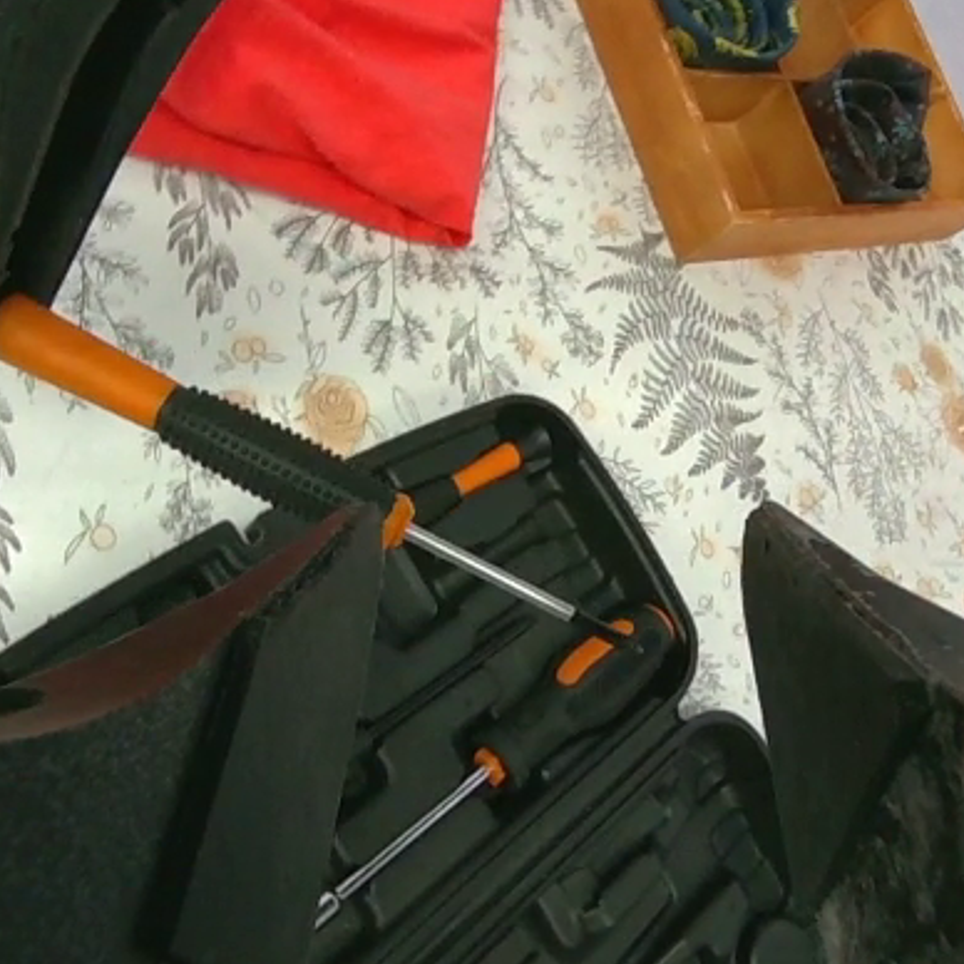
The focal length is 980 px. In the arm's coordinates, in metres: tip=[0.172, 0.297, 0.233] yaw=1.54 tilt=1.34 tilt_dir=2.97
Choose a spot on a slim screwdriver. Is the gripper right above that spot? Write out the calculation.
Slim screwdriver: pixel (224, 438)
Where the gripper would land: (217, 697)
Offset right in the picture ≈ -0.045 m
Offset up in the picture ≈ 0.017 m
Picture right, in the arm's axes = (cos(yaw), sin(yaw)) = (cos(1.54), sin(1.54)) = (0.031, 1.000)
Picture up, in the arm's axes = (-sin(yaw), cos(yaw)) = (-1.000, 0.031)
Move = offset right × picture right + offset up × picture up = -0.045 × (0.031, 1.000) + 0.017 × (-1.000, 0.031) = (-0.018, -0.044) m
Target = tip + move = (0.172, 0.297) + (-0.018, -0.044) = (0.154, 0.253) m
Length of the move = √((-0.018)² + (-0.044)²) = 0.048 m
Lined up (within 0.02 m)? 0.048 ≥ 0.02, so no
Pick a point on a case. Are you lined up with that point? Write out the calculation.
Case: pixel (629, 868)
Where the gripper would land: (217, 697)
Offset right in the picture ≈ 0.154 m
Offset up in the picture ≈ -0.052 m
Picture right, in the arm's axes = (cos(yaw), sin(yaw)) = (cos(1.54), sin(1.54)) = (0.031, 1.000)
Picture up, in the arm's axes = (-sin(yaw), cos(yaw)) = (-1.000, 0.031)
Move = offset right × picture right + offset up × picture up = 0.154 × (0.031, 1.000) + (-0.052) × (-1.000, 0.031) = (0.057, 0.152) m
Target = tip + move = (0.172, 0.297) + (0.057, 0.152) = (0.229, 0.449) m
Length of the move = √(0.057² + 0.152²) = 0.162 m
Lined up (within 0.02 m)? 0.162 ≥ 0.02, so no
